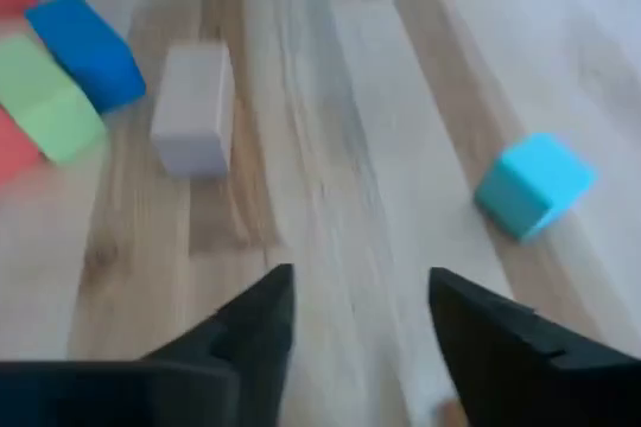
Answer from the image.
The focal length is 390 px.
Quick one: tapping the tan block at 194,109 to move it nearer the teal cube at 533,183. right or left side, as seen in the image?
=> left
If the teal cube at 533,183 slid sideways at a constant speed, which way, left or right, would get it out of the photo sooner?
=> right
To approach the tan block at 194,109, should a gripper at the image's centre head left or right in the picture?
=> left
